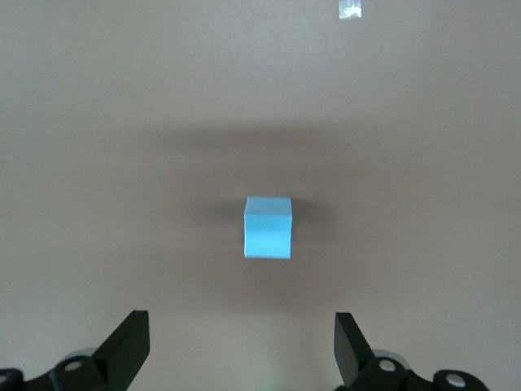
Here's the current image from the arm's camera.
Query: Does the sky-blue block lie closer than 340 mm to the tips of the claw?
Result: yes
